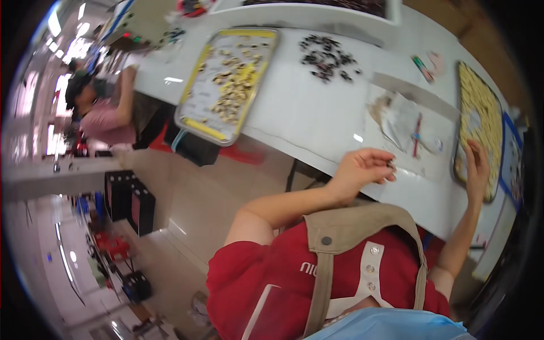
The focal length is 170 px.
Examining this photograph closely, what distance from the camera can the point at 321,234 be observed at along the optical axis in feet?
0.707

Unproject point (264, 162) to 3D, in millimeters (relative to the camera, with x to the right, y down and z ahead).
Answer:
(-43, -70, 1224)

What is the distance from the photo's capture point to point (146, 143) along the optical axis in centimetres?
94.9

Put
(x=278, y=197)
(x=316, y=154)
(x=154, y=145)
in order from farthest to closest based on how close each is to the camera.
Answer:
(x=154, y=145) → (x=316, y=154) → (x=278, y=197)

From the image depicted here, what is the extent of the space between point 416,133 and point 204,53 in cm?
62.3

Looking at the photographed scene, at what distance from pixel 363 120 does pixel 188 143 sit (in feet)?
2.393

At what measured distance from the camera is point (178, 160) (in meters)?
1.627

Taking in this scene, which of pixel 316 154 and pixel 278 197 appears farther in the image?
pixel 316 154

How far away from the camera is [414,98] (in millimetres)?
257

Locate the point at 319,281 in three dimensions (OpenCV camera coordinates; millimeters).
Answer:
(53, 118, 156)

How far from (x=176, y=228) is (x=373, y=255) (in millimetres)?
2328

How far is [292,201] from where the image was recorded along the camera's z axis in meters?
0.308

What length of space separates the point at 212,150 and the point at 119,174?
7.140ft

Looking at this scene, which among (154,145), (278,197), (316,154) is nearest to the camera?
(278,197)

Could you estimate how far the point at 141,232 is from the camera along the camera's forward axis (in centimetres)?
171.2

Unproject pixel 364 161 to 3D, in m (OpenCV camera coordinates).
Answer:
(0.158, -0.018, 0.262)

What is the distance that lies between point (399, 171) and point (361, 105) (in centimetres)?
16.1

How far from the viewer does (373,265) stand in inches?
7.43

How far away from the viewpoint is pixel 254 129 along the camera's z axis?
15.71 inches

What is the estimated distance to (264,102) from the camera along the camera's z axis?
1.258ft

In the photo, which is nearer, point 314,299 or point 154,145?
point 314,299

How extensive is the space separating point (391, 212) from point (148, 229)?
2484 millimetres
